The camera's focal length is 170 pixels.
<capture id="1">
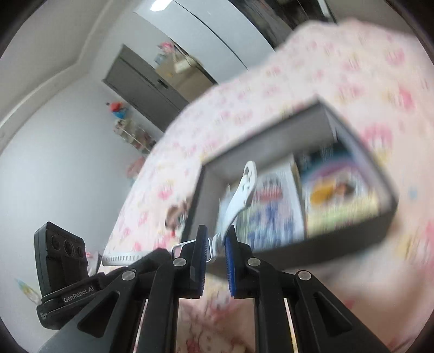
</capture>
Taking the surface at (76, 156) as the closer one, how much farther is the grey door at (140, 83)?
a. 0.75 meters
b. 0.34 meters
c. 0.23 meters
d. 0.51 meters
d
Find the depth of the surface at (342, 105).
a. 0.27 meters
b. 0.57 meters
a
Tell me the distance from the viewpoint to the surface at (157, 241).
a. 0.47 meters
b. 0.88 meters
a
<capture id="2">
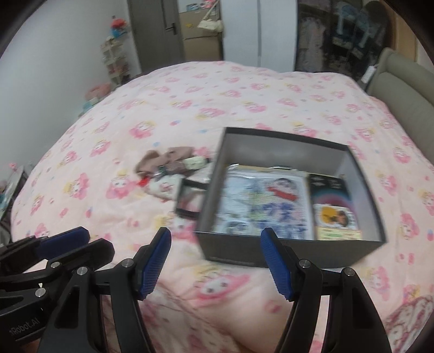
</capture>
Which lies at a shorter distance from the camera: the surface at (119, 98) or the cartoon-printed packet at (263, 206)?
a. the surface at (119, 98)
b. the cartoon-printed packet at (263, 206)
b
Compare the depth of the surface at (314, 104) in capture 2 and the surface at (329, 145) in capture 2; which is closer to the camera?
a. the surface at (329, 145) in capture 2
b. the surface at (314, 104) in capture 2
a
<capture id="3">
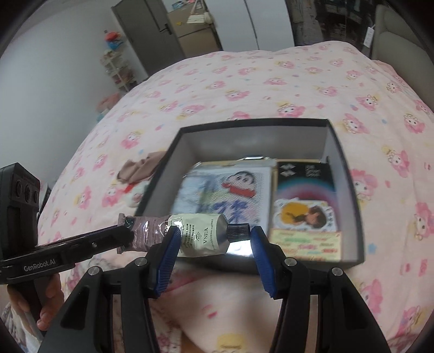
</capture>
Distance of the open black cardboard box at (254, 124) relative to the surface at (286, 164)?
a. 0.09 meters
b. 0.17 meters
a
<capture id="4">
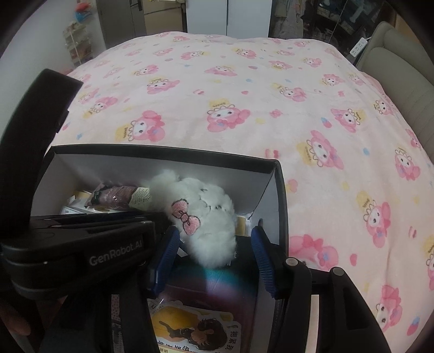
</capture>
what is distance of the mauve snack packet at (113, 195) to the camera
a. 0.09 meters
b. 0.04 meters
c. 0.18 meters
c
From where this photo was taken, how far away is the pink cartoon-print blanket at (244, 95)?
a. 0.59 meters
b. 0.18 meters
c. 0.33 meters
c
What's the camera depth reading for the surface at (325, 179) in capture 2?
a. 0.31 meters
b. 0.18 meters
a
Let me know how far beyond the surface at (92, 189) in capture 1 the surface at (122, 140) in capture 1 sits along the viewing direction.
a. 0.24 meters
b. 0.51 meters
b
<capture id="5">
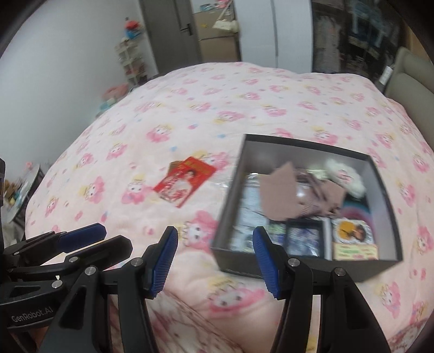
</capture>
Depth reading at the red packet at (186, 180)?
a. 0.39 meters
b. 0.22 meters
a
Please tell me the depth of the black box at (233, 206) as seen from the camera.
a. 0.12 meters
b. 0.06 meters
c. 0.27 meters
c
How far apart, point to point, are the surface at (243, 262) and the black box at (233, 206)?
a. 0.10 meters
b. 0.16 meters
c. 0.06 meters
a
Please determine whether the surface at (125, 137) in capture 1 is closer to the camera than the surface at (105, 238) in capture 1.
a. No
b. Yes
a
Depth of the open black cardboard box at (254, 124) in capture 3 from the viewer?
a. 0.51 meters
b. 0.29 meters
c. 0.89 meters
b
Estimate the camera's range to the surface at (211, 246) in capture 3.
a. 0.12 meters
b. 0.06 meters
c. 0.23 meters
a
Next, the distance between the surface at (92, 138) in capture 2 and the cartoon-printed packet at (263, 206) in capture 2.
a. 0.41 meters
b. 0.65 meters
b
